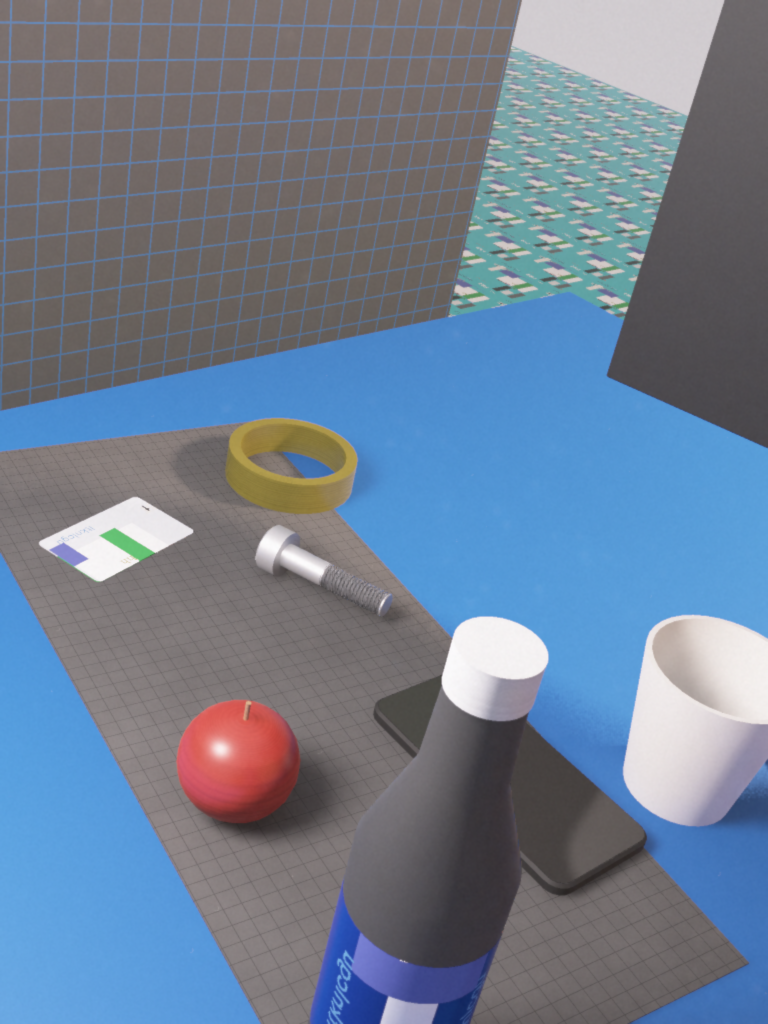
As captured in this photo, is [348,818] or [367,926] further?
[348,818]

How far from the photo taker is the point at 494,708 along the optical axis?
377 millimetres

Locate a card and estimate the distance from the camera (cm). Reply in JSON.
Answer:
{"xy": [116, 539], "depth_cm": 78.8}

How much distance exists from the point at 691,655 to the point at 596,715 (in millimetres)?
74

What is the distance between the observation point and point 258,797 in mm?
582

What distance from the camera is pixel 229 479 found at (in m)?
0.87

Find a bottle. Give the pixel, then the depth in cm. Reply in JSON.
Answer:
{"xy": [438, 849], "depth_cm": 40.2}

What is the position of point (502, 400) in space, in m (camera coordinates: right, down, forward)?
(0.103, -0.097, 1.070)

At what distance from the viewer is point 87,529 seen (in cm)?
79.2

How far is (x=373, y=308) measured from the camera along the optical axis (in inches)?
54.35

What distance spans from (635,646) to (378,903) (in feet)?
1.38

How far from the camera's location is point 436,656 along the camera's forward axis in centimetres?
75.0

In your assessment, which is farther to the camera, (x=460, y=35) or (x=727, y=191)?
(x=460, y=35)

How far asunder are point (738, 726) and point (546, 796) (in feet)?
0.35

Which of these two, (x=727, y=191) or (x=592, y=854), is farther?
(x=727, y=191)

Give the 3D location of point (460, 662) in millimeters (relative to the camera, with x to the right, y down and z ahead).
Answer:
(23, 46, 377)

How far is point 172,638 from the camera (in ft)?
2.36

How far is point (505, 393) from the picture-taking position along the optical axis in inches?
42.63

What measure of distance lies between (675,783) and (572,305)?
73.7 centimetres
